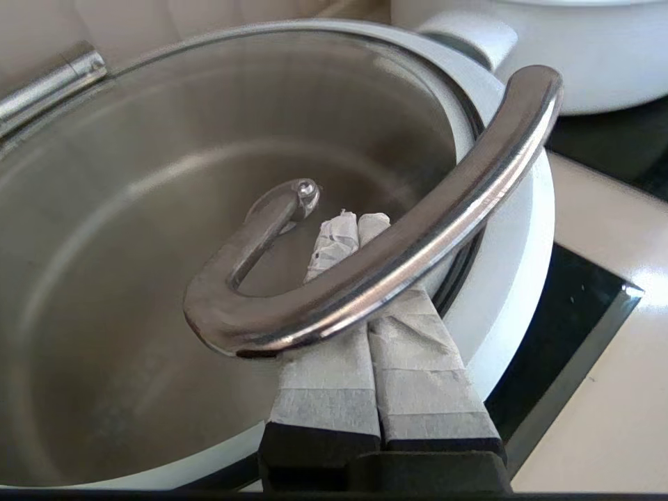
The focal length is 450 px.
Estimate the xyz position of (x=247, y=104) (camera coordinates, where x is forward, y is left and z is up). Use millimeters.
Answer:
(345, 67, 112)

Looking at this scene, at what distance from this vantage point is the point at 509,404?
0.273 m

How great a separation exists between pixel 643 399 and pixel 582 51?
0.251 meters

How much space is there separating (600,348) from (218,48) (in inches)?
13.31

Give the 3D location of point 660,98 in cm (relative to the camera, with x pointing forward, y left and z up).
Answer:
(41.1, -29.3, 13.6)

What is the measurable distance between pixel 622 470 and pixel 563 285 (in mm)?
118

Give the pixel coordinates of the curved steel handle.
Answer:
(402, 244)

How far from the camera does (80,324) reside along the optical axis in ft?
1.022

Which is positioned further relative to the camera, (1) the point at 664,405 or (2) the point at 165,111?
(2) the point at 165,111

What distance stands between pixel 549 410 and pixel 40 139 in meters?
0.383

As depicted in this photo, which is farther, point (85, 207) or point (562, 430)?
point (85, 207)

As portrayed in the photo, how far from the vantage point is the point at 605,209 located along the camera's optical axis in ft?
1.148

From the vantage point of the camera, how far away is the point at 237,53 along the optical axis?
33.2 cm

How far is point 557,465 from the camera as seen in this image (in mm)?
251

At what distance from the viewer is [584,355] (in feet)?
0.935

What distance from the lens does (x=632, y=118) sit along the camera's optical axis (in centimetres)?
40.1

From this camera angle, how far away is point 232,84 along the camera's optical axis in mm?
343

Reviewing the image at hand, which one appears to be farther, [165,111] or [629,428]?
[165,111]
